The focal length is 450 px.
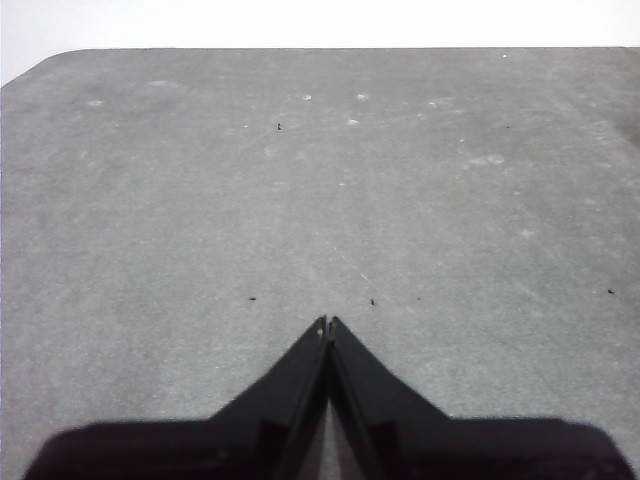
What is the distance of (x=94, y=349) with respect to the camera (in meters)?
0.240

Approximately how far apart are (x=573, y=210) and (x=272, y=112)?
0.994 ft

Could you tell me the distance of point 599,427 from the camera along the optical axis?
20.8cm

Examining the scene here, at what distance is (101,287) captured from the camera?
10.89 inches

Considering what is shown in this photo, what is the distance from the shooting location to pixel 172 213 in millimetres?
338

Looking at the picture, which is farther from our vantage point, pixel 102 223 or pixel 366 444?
pixel 102 223

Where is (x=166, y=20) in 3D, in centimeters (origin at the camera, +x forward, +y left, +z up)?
(63.3, 22.3, 30.5)

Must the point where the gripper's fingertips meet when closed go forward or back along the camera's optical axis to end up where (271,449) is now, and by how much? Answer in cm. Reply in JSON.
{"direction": "back", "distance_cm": 7.0}

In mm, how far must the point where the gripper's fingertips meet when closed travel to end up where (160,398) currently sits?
127

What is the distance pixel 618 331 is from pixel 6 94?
630mm

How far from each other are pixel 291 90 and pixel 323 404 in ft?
1.530

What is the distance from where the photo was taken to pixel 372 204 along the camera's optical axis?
0.349 metres

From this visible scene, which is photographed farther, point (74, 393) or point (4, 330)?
point (4, 330)

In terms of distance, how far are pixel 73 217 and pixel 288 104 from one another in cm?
25.5

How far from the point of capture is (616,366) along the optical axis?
0.234 metres

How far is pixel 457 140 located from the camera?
1.419 feet

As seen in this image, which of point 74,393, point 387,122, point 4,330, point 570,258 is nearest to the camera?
point 74,393

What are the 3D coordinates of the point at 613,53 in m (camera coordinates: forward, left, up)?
(0.643, -0.404, 0.265)

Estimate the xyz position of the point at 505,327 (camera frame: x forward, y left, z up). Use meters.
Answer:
(0.254, -0.099, -0.048)

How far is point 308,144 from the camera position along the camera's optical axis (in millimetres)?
426

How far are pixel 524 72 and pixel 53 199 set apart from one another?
545mm

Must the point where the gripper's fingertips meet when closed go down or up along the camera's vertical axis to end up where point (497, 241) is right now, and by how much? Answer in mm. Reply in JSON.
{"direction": "up", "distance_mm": 26}

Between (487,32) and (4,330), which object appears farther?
(487,32)

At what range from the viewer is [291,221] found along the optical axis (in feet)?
1.086

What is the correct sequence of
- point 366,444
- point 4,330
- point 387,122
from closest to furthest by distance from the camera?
point 366,444 < point 4,330 < point 387,122

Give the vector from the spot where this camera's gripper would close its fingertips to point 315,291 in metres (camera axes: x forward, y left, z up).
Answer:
(0.143, 0.007, -0.004)

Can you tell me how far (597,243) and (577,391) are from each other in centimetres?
13.1
